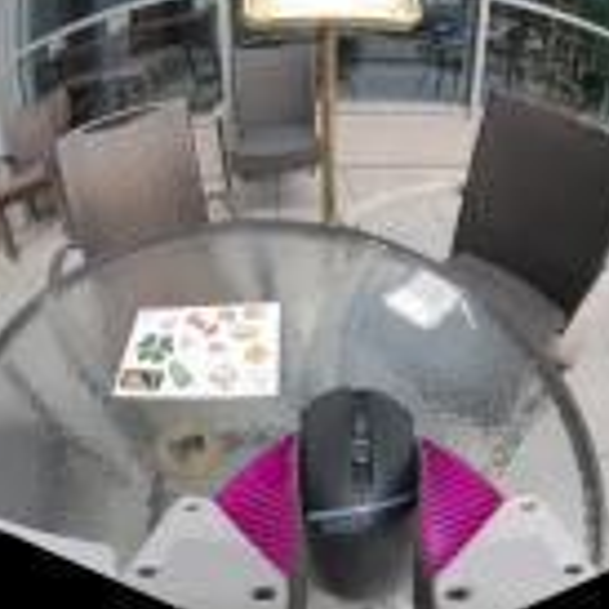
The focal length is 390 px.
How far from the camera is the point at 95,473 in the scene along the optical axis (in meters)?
0.366

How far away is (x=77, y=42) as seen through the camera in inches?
86.35

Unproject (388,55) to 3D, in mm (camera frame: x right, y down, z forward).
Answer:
(618, -1984, 2589)

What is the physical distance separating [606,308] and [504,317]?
158.3 centimetres

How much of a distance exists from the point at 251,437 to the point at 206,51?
3014 millimetres

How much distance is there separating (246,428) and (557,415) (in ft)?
1.191

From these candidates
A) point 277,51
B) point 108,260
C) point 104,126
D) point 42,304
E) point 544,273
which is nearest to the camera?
point 42,304

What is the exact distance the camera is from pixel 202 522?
0.094 metres

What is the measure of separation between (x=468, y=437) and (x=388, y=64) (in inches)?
122.56

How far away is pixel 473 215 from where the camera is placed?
108.1 centimetres

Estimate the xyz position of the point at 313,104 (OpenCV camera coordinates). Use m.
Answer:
(0.028, -1.248, 2.214)

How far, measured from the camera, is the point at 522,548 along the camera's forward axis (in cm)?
7.0

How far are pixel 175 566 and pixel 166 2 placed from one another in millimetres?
3186

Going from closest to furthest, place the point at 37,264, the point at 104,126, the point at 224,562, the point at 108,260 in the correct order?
the point at 224,562 → the point at 108,260 → the point at 104,126 → the point at 37,264

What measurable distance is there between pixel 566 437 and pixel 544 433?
31 millimetres

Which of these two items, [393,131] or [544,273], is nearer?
[544,273]

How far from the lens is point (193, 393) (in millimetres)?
446

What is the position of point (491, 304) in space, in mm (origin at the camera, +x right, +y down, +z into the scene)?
(272, 1, 525)

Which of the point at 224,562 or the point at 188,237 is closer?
the point at 224,562

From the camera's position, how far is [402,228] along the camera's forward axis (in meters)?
2.026

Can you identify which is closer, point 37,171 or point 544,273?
point 544,273

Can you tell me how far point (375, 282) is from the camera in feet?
1.886

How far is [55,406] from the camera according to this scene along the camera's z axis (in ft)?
1.419
